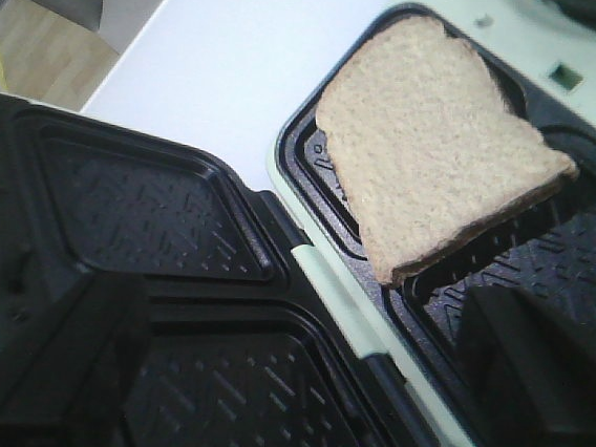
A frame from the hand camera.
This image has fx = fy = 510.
- depth to the point at (272, 42): 47.0 cm
- more distant: the point at (373, 229) or the point at (19, 240): the point at (373, 229)
- the point at (181, 15)–the point at (19, 240) distance: 45.0 cm
- measured distance the point at (373, 229) to the point at (271, 407): 10.7 cm
- the point at (413, 34) z-depth: 28.9 cm
- distant one of the point at (570, 423), the point at (271, 407): the point at (271, 407)
- lens-to-point at (181, 15) distance: 57.0 cm
